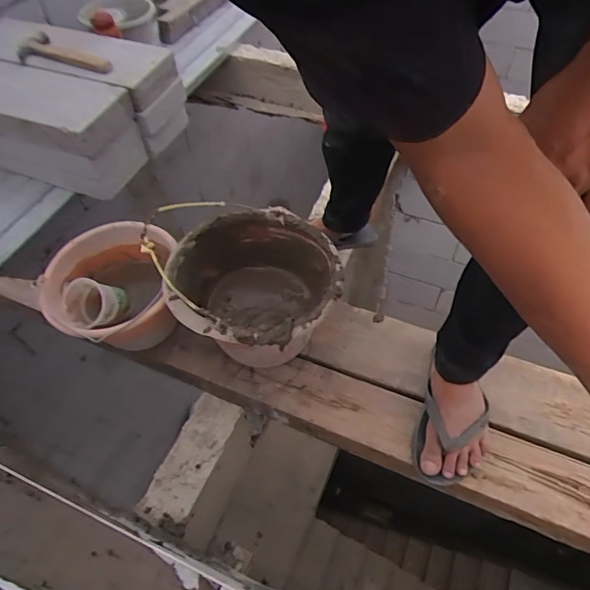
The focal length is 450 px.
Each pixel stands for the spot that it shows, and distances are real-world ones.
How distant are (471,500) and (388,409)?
19.6 centimetres

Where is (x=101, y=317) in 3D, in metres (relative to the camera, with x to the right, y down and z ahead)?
(-0.343, 0.039, 0.792)

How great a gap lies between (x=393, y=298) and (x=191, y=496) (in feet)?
5.891

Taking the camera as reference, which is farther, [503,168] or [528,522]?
[528,522]

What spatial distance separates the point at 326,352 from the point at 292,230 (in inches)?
9.83

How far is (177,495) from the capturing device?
811mm

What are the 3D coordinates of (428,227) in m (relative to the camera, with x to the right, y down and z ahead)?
(0.625, -0.316, 2.093)

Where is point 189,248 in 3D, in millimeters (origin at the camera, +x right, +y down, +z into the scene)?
(-192, -84, 819)

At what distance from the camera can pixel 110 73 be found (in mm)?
1173

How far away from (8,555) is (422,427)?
0.596m

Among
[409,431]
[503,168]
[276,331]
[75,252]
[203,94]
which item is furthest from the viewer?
[203,94]

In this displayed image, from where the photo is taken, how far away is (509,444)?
754mm

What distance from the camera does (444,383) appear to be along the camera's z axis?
2.500 feet

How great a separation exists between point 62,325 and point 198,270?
0.252m

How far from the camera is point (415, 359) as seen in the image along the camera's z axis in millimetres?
850

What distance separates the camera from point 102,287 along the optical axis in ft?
2.673

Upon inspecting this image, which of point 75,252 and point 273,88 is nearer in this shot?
point 75,252

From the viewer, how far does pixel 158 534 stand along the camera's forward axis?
75.6 centimetres

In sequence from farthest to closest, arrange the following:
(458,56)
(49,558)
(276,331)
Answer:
(276,331) → (49,558) → (458,56)

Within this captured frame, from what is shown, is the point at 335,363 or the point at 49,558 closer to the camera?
the point at 49,558

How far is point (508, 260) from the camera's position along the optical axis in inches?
12.88

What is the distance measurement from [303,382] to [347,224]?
0.358m

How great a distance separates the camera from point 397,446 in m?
0.756
